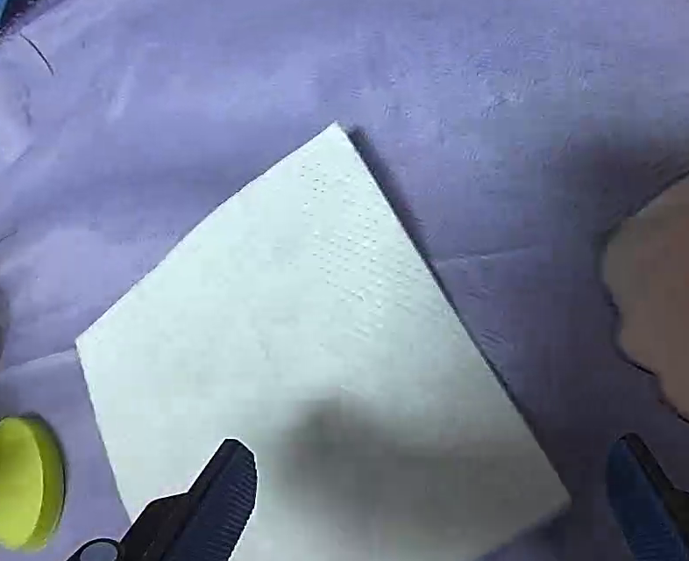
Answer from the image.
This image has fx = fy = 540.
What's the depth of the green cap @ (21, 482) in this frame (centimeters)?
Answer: 17.8 centimeters
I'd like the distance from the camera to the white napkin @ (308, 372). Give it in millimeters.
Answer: 151 millimeters
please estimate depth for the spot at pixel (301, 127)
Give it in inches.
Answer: 7.3 inches
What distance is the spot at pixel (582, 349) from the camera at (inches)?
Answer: 4.9 inches
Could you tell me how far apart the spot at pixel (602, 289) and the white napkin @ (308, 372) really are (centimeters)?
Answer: 8.3 centimeters
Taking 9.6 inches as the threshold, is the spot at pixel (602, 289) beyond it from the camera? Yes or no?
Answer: No
